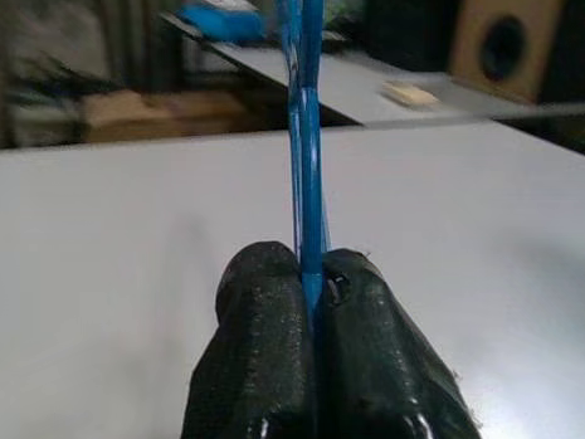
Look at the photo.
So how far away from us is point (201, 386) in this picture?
About 6.4 cm
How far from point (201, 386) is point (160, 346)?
About 22.3 cm
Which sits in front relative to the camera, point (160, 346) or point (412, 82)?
Point (160, 346)
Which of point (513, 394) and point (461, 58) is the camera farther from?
Point (461, 58)
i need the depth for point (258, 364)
About 6.2 cm
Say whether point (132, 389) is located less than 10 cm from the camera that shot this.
No
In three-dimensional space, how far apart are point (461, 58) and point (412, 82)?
About 10.6 cm
